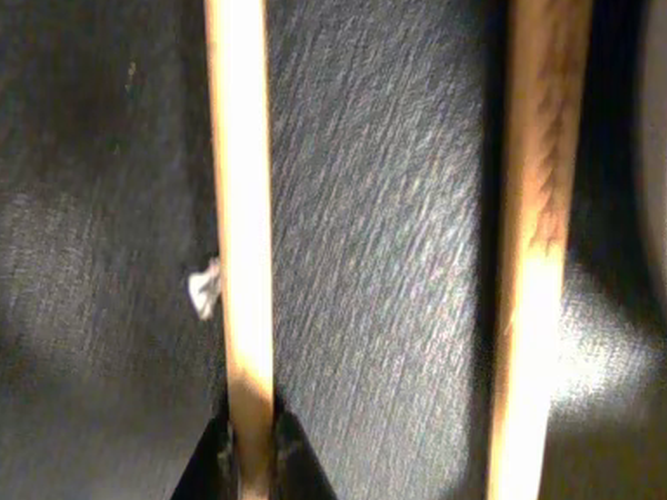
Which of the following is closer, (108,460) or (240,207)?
(240,207)

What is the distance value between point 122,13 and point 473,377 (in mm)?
78

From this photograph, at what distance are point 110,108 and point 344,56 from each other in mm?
32

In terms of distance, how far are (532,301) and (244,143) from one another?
4.9 centimetres

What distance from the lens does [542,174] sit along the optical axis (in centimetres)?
8.0

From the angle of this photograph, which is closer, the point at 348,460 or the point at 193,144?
the point at 193,144

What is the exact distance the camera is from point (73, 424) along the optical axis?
0.309 feet

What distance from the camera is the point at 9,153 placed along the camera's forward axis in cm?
7.4

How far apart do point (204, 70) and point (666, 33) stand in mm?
58

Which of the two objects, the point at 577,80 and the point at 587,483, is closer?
the point at 577,80

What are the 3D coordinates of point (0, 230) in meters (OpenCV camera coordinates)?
(-0.049, -0.003, 0.078)

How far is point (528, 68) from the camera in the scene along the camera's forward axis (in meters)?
0.074

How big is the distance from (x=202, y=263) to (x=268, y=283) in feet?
0.035

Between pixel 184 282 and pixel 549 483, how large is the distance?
3.03 inches

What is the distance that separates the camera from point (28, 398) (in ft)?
0.298

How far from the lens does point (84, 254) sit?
0.266ft

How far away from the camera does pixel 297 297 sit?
0.291 feet

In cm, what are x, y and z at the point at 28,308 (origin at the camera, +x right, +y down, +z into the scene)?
(-4.8, 0.9, 8.4)

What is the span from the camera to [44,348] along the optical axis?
87 millimetres

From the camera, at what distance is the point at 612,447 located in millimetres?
107

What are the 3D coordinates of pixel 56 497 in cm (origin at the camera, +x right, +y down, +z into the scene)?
(-5.2, 4.7, 10.0)
